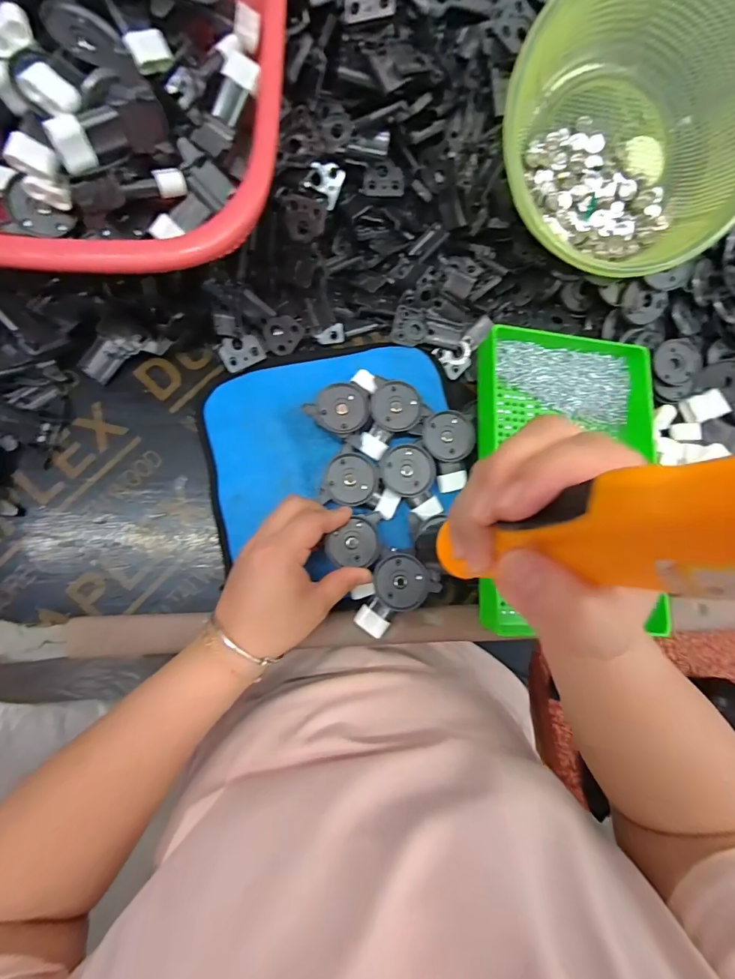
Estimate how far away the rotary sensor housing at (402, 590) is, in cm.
33.5
